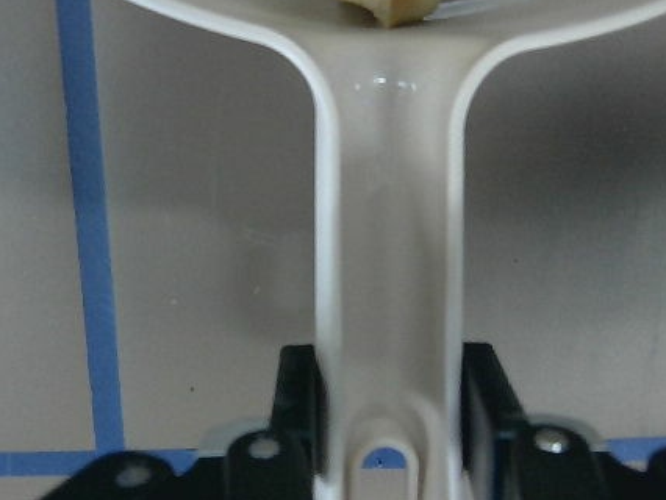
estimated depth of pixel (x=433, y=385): 153 mm.
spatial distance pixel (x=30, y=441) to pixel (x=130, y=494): 175 mm.
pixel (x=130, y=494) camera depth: 102 mm.
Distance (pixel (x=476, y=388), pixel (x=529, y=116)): 117 mm.
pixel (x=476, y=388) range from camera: 138 mm.
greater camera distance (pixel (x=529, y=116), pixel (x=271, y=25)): Pixel (x=529, y=116).
